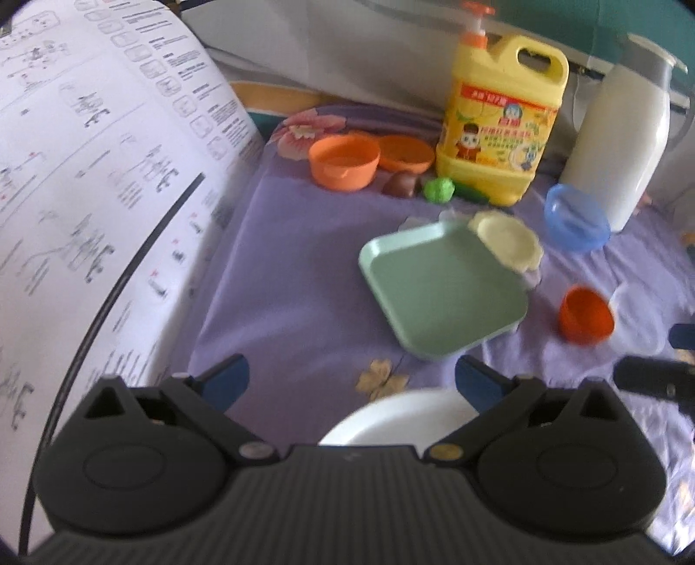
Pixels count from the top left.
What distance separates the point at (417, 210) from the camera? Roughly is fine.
It's roughly 385 mm from the lens.
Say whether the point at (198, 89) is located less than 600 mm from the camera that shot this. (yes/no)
yes
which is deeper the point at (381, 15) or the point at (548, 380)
The point at (381, 15), it's more distant.
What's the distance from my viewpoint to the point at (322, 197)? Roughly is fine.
It's 391 mm away.
